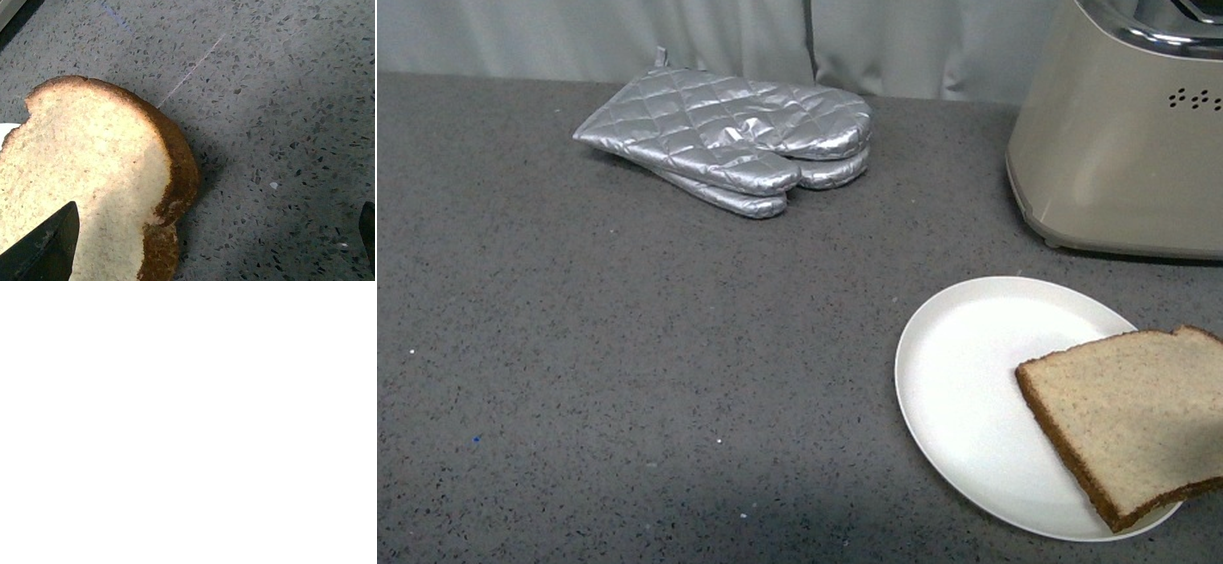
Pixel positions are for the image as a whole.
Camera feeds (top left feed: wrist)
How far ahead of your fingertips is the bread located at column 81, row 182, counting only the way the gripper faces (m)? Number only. 0.028
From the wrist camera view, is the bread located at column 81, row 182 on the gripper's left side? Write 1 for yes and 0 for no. 1
